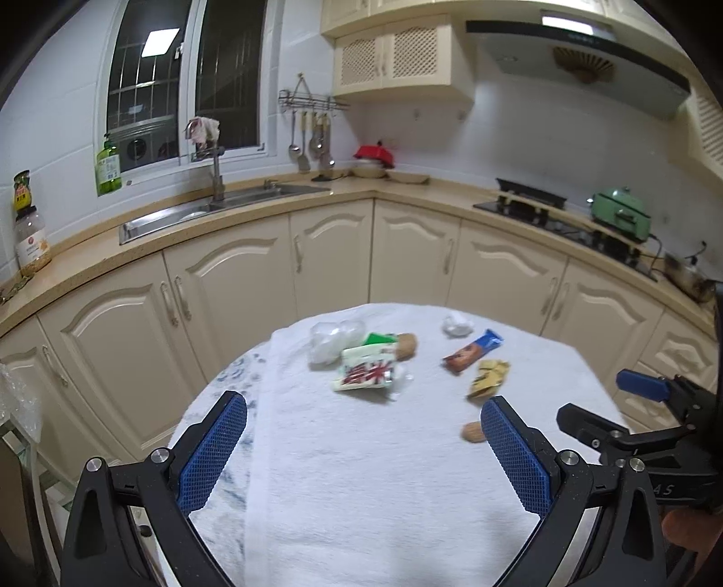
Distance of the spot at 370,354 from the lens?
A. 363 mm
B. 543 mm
A.
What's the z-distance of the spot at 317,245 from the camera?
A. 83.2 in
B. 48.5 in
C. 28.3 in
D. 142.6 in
B.
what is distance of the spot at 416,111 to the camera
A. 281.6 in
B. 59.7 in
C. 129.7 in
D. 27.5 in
B.
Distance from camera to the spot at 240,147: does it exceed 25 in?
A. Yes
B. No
A.
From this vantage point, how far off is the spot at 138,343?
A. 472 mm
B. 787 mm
B.
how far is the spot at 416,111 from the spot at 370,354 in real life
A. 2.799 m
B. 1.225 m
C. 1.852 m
C.
